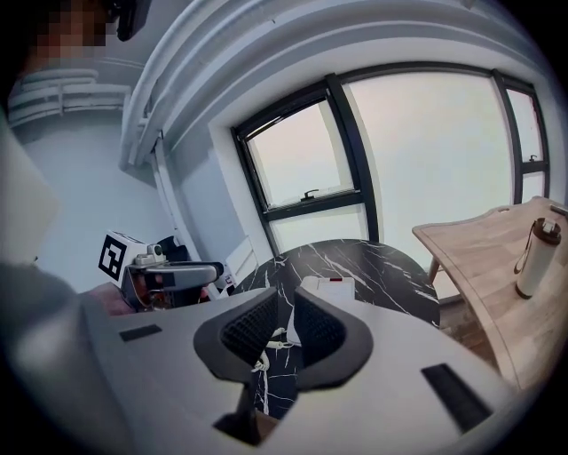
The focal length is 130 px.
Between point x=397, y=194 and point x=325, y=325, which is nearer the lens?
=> point x=325, y=325
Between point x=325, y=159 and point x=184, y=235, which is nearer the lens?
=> point x=325, y=159
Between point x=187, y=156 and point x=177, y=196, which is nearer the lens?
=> point x=187, y=156
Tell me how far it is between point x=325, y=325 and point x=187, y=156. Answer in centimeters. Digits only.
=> 152.5
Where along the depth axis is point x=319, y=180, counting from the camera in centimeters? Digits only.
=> 101.0
